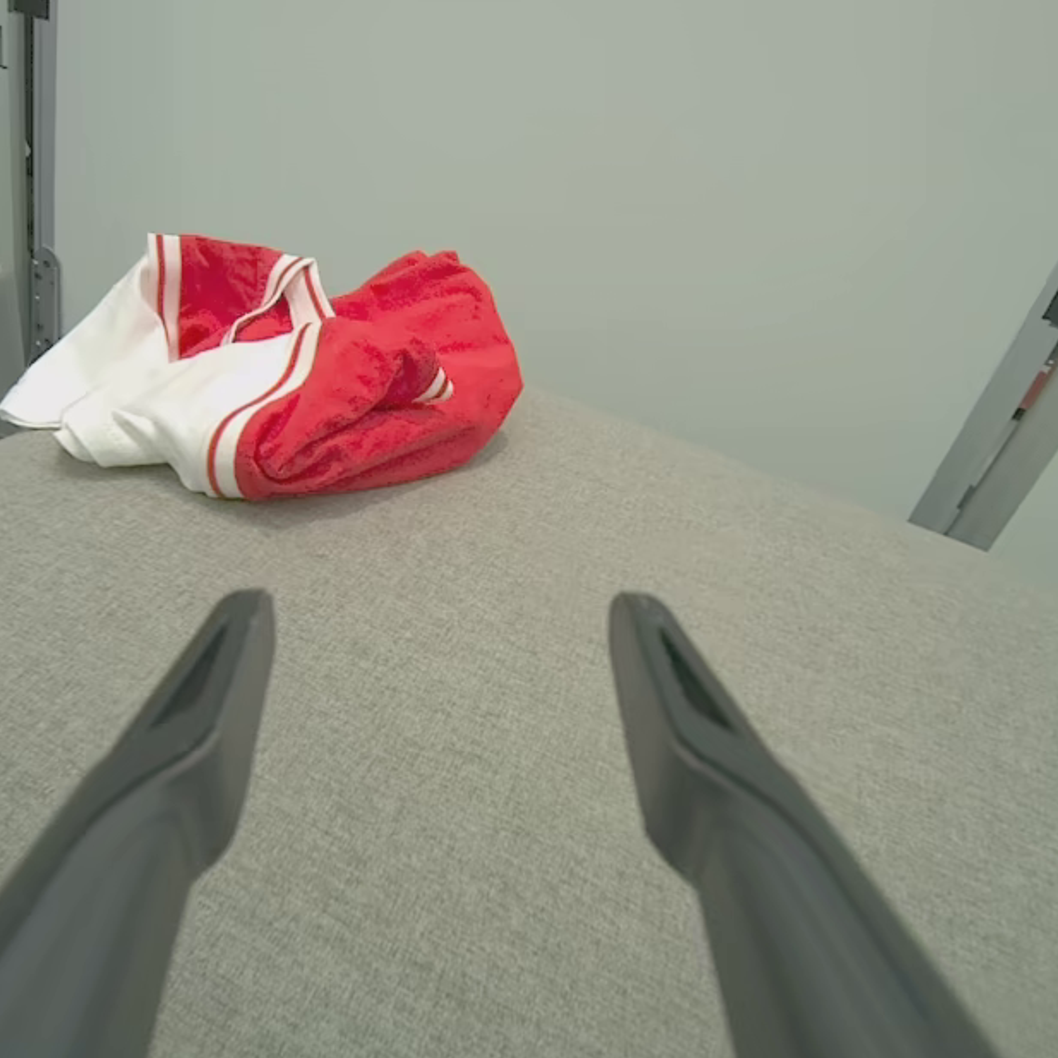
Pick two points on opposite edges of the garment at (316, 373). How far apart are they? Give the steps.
Physical span ≈ 24.8 cm
Edge pixels: (43, 356), (521, 387)
Apparent span = √((521 − 43)² + (387 − 356)²) = 479 px
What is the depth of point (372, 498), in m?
0.364
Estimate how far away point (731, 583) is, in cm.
35.9
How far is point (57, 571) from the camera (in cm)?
29.2
